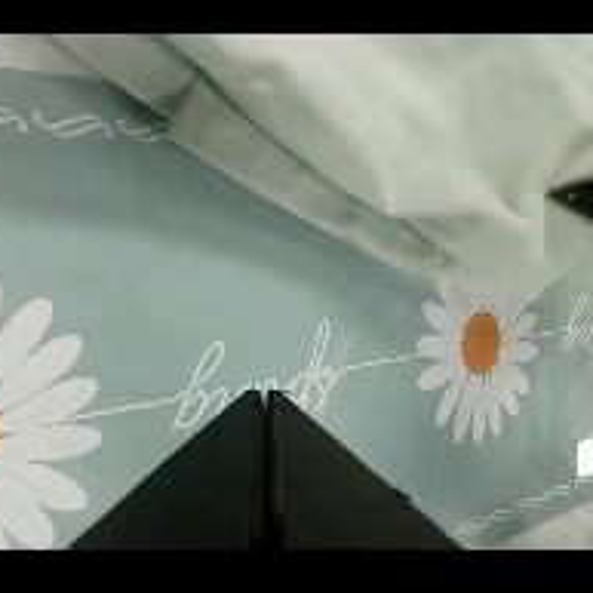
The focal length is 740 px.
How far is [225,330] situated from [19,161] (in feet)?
0.372

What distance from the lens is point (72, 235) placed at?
28.4 centimetres

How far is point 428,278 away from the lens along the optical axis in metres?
0.416

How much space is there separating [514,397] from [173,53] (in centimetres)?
30.2

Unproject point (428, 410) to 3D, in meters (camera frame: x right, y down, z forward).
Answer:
(0.075, 0.065, 0.420)

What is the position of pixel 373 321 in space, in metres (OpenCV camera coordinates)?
(0.040, 0.013, 0.390)

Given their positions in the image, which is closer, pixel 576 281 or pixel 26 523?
pixel 26 523

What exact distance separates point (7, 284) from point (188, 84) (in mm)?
113

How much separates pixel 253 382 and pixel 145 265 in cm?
7.7

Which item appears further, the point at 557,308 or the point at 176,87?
the point at 557,308

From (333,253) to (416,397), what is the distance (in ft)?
0.334

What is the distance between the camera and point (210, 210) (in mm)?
323

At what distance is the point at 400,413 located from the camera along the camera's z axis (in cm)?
40.6

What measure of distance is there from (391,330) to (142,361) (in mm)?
149

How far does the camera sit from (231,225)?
331 millimetres

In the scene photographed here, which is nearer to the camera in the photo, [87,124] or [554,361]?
[87,124]

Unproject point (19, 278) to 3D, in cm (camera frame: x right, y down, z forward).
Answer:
(-10.3, -0.7, 27.2)

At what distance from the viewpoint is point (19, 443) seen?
0.897 ft

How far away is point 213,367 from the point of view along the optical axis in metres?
0.327

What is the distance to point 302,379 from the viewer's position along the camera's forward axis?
36.0 centimetres

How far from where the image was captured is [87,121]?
0.938ft
